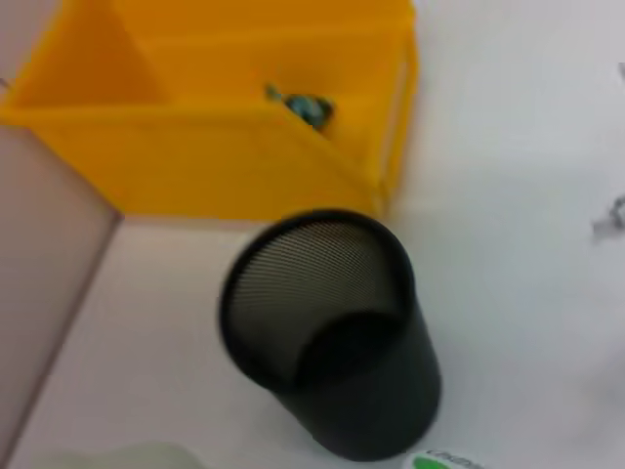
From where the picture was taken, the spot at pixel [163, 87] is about 471 mm away.
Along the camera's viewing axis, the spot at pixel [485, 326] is 320 mm out.
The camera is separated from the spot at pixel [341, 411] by 239 mm.
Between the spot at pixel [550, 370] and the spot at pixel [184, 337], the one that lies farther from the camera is the spot at pixel [184, 337].
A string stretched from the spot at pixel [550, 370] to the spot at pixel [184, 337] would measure 212 mm.
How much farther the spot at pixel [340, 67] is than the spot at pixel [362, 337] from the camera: 84 mm.
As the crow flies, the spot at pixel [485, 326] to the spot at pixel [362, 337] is 66 mm.
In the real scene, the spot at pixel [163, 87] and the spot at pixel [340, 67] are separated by 147 mm, point to point.
